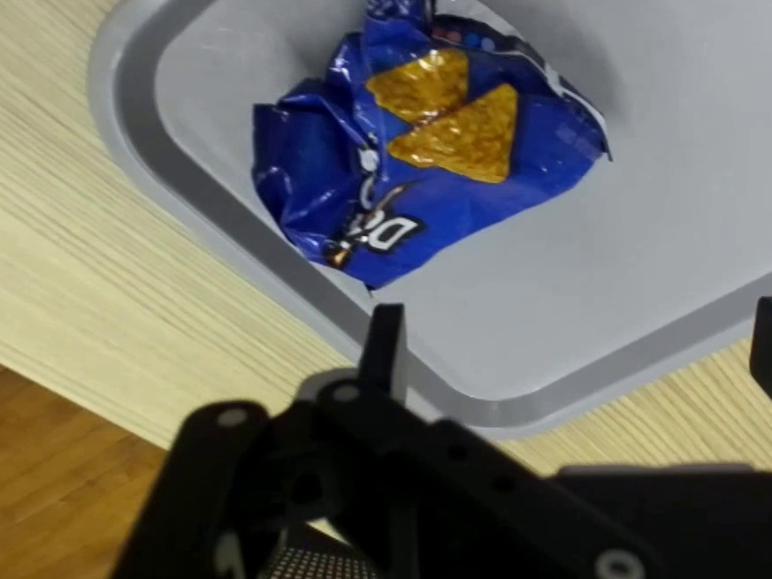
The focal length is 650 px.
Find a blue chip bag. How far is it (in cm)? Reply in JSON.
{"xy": [442, 133], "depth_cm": 22.1}
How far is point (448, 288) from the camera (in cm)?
33.9
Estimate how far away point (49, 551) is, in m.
1.789
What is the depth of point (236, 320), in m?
0.350
